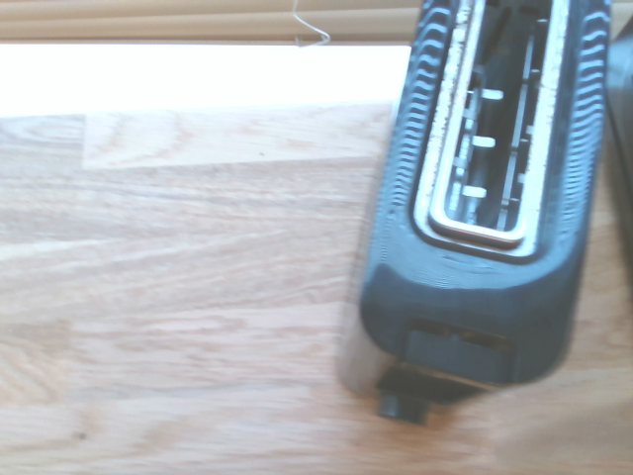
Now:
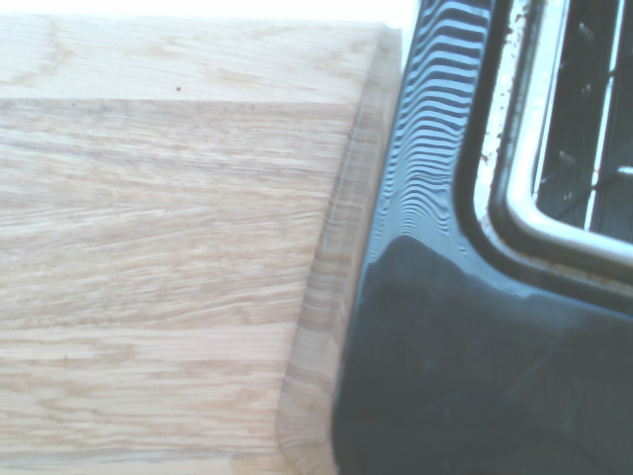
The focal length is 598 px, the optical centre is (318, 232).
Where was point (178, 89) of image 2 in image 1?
[261, 154]
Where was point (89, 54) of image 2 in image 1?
[203, 135]
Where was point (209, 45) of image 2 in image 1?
[279, 123]
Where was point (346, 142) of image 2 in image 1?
[373, 182]
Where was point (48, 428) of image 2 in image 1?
[195, 372]
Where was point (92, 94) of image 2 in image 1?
[207, 161]
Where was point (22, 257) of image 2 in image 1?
[171, 267]
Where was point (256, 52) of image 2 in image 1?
[310, 126]
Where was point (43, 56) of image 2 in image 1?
[173, 138]
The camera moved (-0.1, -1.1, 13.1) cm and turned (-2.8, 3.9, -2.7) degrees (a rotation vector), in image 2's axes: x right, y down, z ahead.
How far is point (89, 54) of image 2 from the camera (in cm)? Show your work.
In image 1: (203, 135)
Lens distortion: small
Corrected for the turn = (203, 135) rotated by (2.8, -3.9, 2.7) degrees = (164, 97)
Parallax in x = 164 - 89 = 75 px
Pixels from centre = 164 - 318 = -154 px
Depth = (focal length * move right - pixels from centre * move ahead) / parallax = (598 * (-0.1) - (-154) * 13.1) / 75 = (-59.8 - (-2017.4)) / 75 = 1957.6 / 75 = 26.1 cm
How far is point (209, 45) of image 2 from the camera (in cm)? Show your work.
In image 1: (279, 123)
Lens distortion: small
Corrected for the turn = (279, 123) rotated by (2.8, -3.9, 2.7) degrees = (243, 89)
Parallax in y = 89 - 45 = 44 px
Pixels from centre = 89 - 232 = -143 px
Depth = (focal length * move down - pixels from centre * move ahead) / parallax = (598 * (-1.1) - (-143) * 13.1) / 44 = (-657.8 - (-1873.3)) / 44 = 1215.5 / 44 = 27.6 cm
